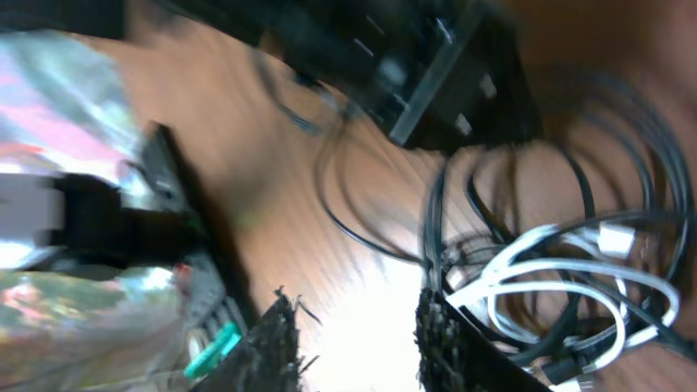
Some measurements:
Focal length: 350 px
Question: Is the spot at pixel (85, 352) out past 0.63 m from the camera? Answer yes or no.
Answer: Yes.

Question: I'm trying to tell which is farther from the camera, the spot at pixel (366, 127) or the spot at pixel (509, 32).
Answer: The spot at pixel (366, 127).

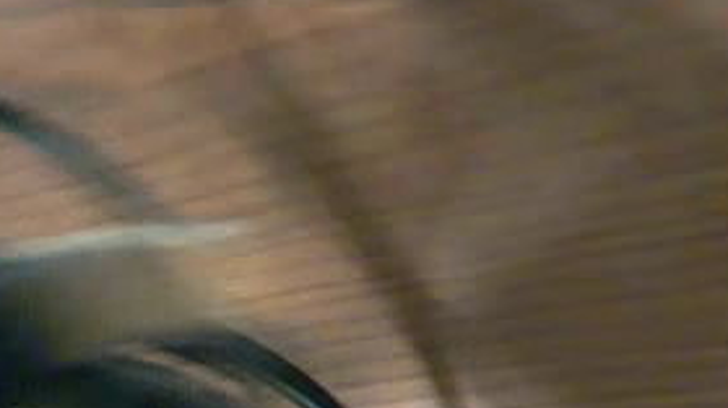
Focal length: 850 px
Question: Is the spot at pixel (266, 42) out past 0.1 m from the camera? Answer yes or no.
Answer: Yes.

